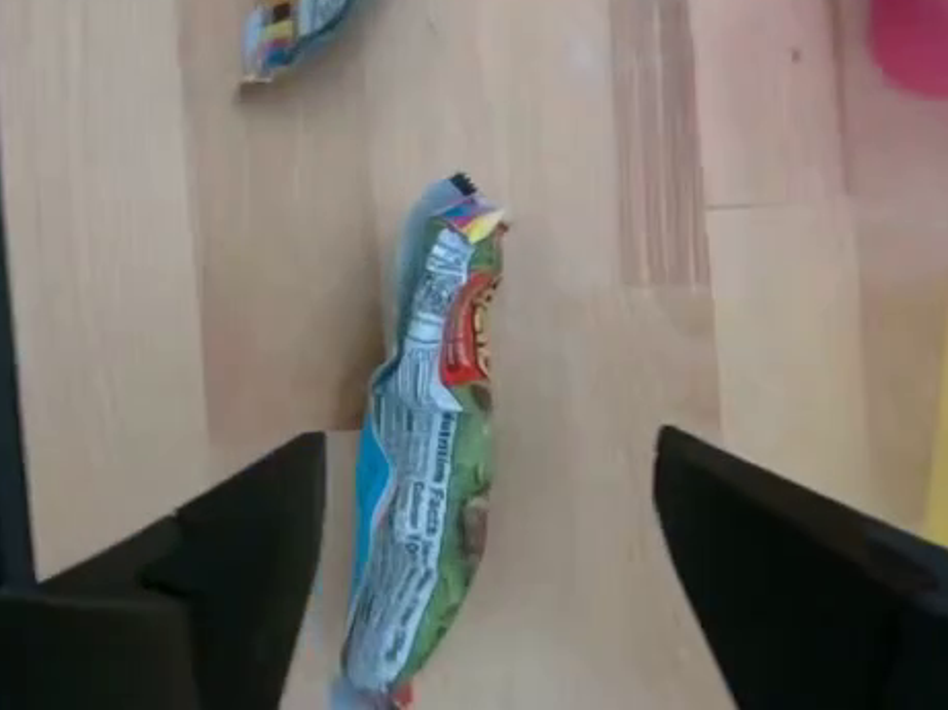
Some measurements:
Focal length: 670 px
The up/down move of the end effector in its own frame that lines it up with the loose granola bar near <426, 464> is 1.8 cm down.
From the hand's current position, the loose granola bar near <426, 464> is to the left.
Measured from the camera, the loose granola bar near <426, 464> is 14.2 cm away.
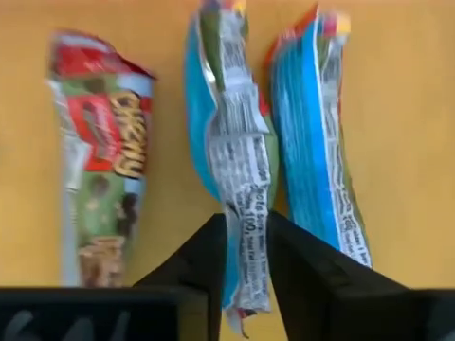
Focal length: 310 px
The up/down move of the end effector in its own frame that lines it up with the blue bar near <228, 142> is 3.1 cm up.
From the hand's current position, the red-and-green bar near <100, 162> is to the left.
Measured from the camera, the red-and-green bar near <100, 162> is 10.9 cm away.
